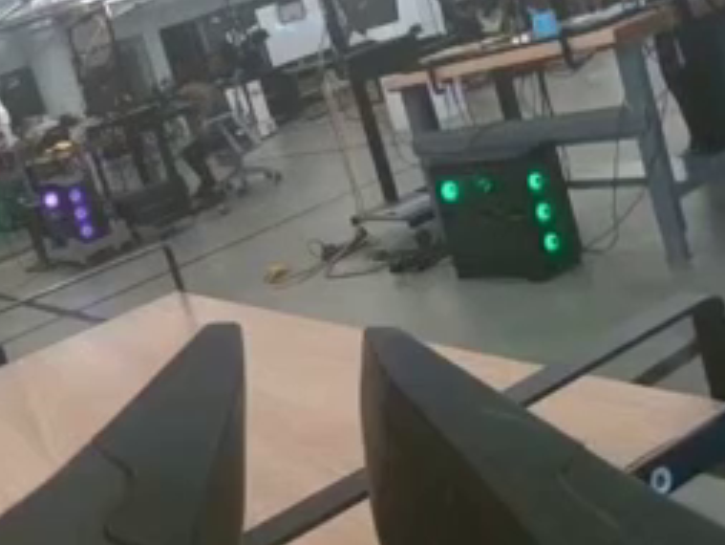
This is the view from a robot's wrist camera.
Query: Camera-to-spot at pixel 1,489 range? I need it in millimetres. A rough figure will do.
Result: 388
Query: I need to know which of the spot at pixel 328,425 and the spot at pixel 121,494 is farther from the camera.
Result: spot at pixel 328,425
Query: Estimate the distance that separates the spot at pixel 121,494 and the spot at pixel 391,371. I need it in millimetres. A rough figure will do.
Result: 38
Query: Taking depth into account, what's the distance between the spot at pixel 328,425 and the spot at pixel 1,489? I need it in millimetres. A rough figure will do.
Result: 150
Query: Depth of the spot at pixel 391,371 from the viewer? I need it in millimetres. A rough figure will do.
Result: 97
